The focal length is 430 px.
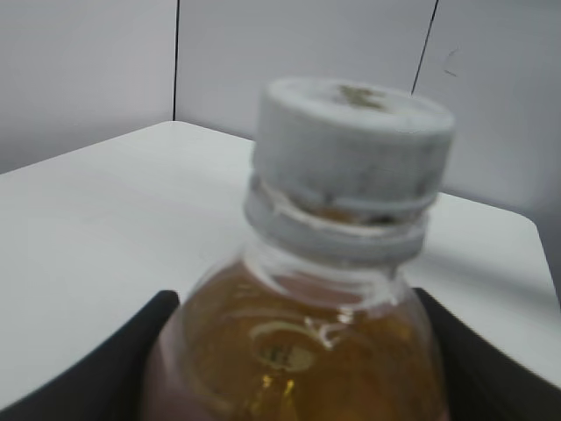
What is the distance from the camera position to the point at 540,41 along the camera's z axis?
20.44 inches

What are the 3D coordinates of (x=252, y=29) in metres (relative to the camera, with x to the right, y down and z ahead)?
(-0.041, -0.248, 0.646)

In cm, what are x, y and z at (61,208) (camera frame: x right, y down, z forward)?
(-21.5, 1.2, 42.8)

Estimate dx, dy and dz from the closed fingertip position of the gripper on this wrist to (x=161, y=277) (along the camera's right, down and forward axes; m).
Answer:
(-0.100, 0.032, 0.235)

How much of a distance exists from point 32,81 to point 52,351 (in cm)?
39.2

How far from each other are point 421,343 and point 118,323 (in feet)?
0.840

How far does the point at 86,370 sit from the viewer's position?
0.081 meters

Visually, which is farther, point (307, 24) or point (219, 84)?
point (219, 84)

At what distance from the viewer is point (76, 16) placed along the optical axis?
0.560 m

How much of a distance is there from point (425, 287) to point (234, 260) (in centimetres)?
17.7

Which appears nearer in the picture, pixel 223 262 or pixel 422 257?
pixel 223 262

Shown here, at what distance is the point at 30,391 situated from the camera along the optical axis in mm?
248

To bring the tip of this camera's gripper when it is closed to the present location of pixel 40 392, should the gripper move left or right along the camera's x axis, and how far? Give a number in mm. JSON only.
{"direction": "left", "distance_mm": 44}

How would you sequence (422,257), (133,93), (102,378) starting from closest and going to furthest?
(102,378), (422,257), (133,93)

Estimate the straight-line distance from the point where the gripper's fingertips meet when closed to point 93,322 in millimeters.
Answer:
231

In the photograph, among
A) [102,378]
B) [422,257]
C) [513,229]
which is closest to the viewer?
[102,378]

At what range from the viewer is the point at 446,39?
0.556 meters

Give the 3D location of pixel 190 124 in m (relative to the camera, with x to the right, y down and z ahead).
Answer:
(-0.150, -0.120, 0.720)

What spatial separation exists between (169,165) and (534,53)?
470 millimetres

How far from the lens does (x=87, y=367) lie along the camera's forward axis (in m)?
0.082

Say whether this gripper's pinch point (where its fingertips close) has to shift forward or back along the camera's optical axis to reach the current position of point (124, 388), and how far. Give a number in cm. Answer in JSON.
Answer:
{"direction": "back", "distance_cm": 3.9}

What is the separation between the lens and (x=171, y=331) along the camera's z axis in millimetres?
108

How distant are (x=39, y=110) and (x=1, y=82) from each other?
0.198 ft

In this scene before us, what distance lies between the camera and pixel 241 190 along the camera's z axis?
52.3 centimetres

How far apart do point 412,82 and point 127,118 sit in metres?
0.431

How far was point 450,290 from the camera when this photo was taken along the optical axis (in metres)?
0.399

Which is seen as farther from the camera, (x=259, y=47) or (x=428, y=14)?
(x=259, y=47)
